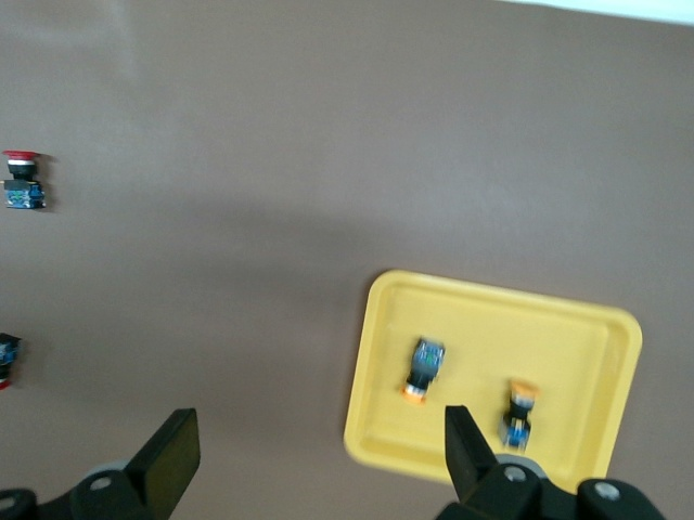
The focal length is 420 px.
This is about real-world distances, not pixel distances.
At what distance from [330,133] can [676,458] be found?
610mm

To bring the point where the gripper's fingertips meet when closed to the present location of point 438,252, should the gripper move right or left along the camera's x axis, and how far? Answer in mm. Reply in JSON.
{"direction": "right", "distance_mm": 125}

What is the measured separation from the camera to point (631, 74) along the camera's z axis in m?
0.488

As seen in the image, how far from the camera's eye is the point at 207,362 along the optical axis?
59.4 cm

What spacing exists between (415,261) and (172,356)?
36.9 cm

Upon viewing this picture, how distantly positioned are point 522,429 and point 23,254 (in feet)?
2.394

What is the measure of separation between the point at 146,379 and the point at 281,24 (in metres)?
0.523

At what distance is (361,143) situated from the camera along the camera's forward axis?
21.01 inches

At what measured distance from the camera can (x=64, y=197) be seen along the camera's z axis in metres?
0.587

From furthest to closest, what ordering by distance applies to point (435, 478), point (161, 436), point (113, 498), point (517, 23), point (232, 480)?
1. point (232, 480)
2. point (435, 478)
3. point (517, 23)
4. point (161, 436)
5. point (113, 498)

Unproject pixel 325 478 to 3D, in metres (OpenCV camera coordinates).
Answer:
(-0.034, 0.309, 0.595)

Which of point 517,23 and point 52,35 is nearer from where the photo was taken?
point 517,23

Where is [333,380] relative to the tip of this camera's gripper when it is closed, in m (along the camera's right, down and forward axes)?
(-0.011, 0.104, 0.412)

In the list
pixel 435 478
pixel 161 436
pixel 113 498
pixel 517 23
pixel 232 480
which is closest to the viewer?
pixel 113 498

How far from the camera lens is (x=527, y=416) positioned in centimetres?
55.1

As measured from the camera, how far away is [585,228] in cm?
51.5

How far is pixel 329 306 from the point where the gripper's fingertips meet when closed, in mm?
401

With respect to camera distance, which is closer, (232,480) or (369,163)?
(369,163)

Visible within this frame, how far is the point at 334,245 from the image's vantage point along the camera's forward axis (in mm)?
553

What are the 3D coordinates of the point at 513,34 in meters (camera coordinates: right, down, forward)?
(0.196, -0.273, 0.498)

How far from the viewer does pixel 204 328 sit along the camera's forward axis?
1.929 feet

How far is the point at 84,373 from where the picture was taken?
61.7 centimetres

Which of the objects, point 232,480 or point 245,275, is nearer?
point 245,275

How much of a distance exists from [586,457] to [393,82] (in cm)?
54.4

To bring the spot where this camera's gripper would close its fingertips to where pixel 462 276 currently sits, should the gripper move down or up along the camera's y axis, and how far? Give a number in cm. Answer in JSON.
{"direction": "up", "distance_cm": 4.0}

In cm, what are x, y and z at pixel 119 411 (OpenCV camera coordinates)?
(-34.2, 22.2, 61.8)

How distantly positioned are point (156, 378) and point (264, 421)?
0.169m
